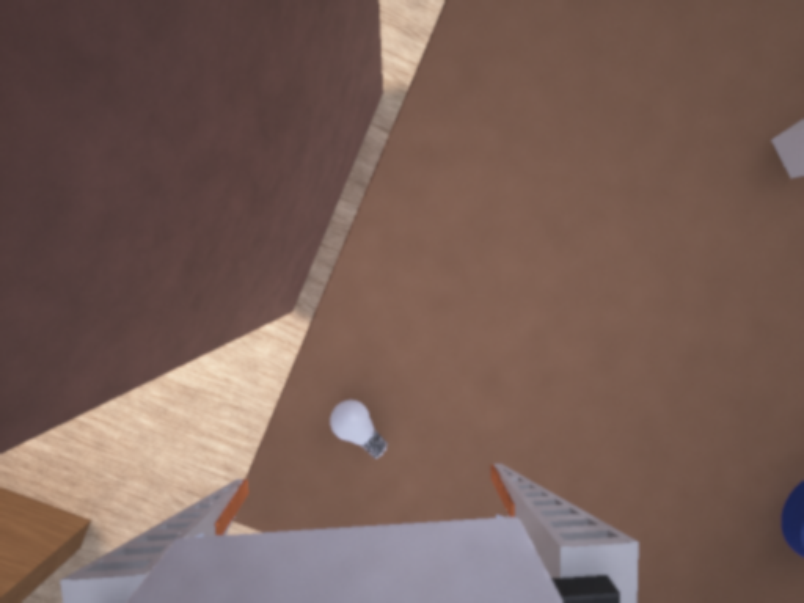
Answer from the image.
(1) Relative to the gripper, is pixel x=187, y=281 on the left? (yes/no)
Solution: yes
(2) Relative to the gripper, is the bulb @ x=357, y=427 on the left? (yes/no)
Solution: yes
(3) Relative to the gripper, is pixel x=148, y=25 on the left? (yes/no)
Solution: yes
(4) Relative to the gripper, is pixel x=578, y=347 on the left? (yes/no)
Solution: no
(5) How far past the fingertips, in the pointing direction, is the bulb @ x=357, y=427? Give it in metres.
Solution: Close to 0.136 metres.
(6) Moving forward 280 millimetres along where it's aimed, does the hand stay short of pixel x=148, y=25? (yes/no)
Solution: no
